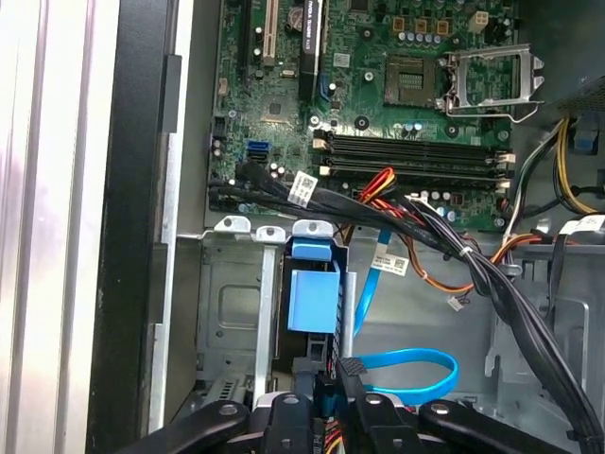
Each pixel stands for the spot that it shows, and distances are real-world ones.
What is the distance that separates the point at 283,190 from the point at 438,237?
4.27 inches

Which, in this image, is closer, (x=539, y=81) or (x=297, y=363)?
(x=297, y=363)

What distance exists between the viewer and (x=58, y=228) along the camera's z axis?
0.314 meters

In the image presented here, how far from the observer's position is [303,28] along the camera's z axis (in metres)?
0.238

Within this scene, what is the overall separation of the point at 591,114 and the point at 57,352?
47.3cm

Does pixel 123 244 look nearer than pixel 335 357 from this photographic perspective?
Yes

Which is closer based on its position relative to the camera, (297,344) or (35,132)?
(297,344)

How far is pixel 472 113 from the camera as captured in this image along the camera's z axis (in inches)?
12.03

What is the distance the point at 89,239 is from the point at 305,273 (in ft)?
0.778

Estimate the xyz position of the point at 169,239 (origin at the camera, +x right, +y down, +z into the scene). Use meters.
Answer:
(-0.052, 0.003, 0.150)

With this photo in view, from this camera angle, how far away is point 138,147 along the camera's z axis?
0.144 m

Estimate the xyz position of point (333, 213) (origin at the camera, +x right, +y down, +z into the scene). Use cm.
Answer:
(2.1, -1.1, 23.5)

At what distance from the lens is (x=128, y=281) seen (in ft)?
0.469

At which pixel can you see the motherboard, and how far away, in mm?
[377, 94], 308 mm

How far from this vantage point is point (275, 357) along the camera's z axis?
167mm

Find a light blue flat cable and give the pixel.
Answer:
(431, 356)

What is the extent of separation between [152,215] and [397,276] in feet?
0.751

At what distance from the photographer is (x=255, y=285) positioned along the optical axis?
0.314m

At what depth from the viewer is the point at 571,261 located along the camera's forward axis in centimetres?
23.2
